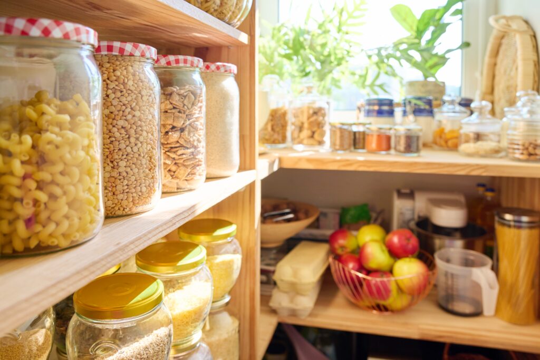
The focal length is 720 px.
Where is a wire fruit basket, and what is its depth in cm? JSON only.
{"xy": [384, 287], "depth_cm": 175.7}
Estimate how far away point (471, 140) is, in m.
1.882
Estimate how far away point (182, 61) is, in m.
1.092
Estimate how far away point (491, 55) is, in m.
2.136
